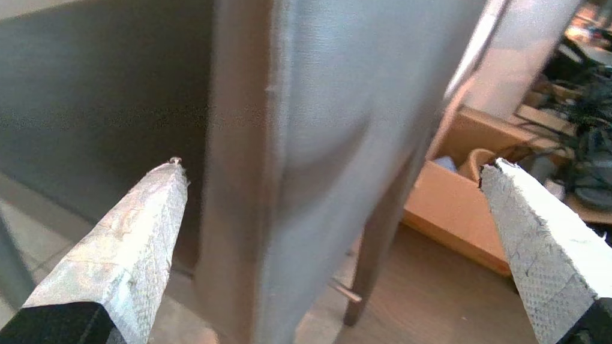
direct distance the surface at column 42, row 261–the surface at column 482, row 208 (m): 0.988
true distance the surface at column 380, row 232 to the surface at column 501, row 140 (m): 0.577
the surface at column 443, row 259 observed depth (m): 1.013
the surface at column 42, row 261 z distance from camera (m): 0.852
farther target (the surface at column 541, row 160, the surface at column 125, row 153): surface at column 541, row 160
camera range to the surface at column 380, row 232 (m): 0.621
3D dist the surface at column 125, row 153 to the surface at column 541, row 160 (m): 0.925
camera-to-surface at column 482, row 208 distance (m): 0.855
